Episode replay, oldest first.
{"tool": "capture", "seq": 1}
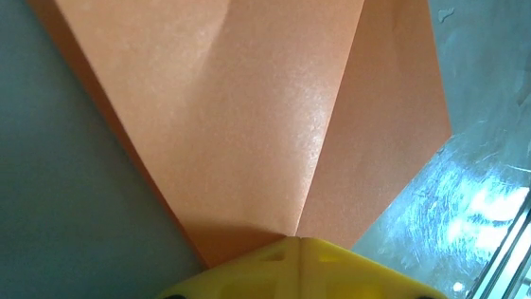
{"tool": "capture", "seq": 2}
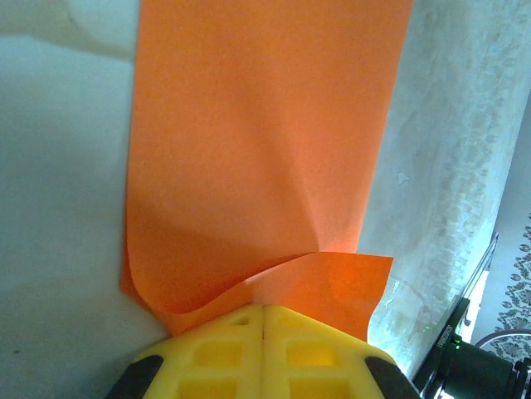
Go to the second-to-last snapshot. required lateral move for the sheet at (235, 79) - Left.
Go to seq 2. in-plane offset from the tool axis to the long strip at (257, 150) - Left by 0.1 inches, up by 1.9 inches.
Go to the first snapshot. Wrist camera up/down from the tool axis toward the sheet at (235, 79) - Up.
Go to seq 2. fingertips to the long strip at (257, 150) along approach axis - 0.3 inches.
